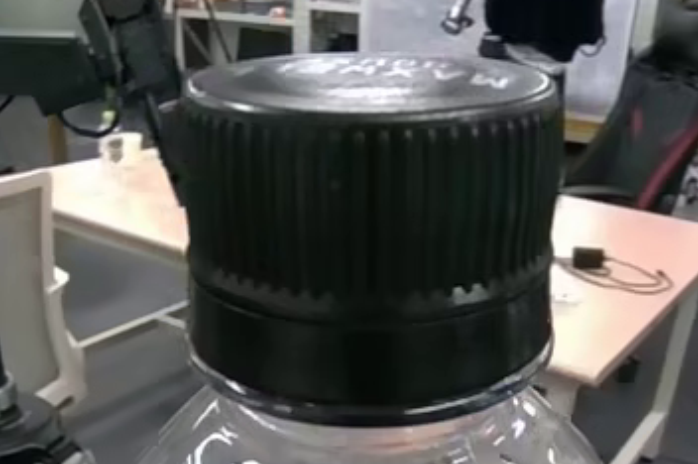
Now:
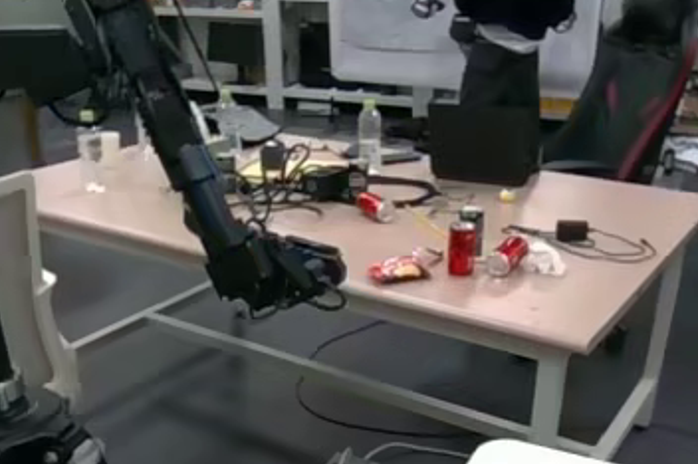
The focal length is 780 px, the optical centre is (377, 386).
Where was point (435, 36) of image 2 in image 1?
[463, 53]
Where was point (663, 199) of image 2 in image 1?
[682, 230]
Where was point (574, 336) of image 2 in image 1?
[583, 366]
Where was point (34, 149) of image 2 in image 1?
[58, 145]
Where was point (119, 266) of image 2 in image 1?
[135, 266]
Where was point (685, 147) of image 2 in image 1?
out of view
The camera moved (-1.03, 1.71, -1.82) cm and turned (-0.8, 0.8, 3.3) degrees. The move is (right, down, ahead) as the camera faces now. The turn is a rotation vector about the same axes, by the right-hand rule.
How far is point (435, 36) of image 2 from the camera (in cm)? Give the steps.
In image 1: (463, 53)
Lens distortion: small
Without the rotation = (463, 53) rotated by (0.8, -0.8, -3.3) degrees = (433, 36)
Shift in x = 433 − 435 = -2 px, too small to triangulate
Depth ≈ 564.6 cm
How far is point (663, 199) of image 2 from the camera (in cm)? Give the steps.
In image 1: (682, 230)
Lens distortion: small
Without the rotation = (682, 230) rotated by (0.8, -0.8, -3.3) degrees = (661, 203)
Shift in y = 203 − 199 = 4 px, too small to triangulate
Depth ≈ 204.7 cm
